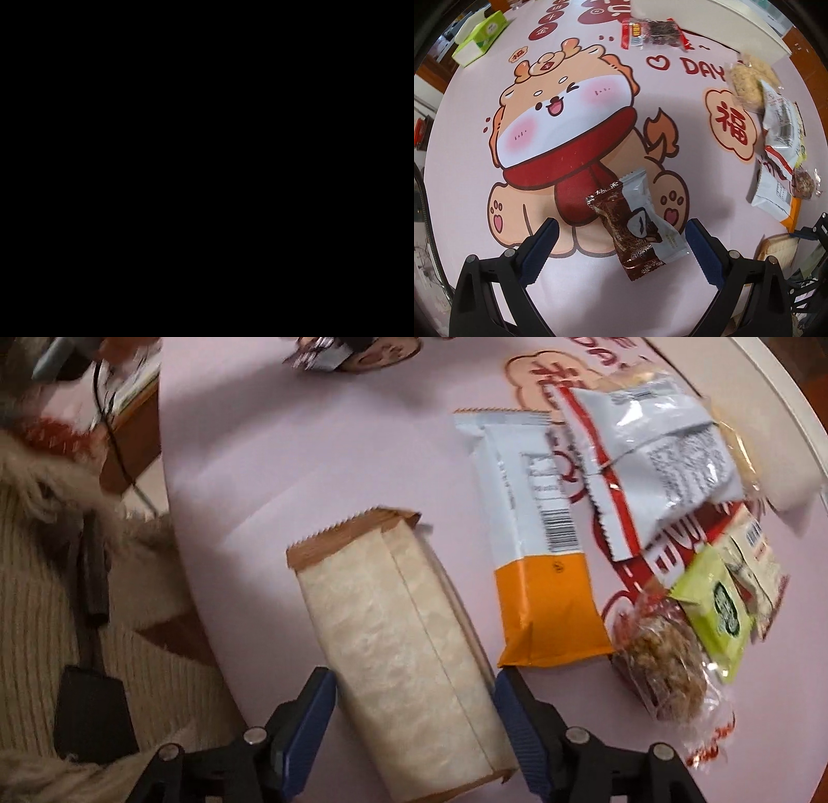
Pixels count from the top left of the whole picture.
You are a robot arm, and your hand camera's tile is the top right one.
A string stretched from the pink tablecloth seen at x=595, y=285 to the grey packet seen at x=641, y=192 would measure 9.9 centimeters.
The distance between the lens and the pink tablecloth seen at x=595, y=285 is 12.2 centimeters.
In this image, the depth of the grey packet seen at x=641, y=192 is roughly 11.6 centimeters.
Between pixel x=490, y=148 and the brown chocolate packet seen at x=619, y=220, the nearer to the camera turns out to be the brown chocolate packet seen at x=619, y=220.
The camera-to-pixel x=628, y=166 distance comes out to 13.6 centimeters.
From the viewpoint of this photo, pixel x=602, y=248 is 12.7 centimeters away.
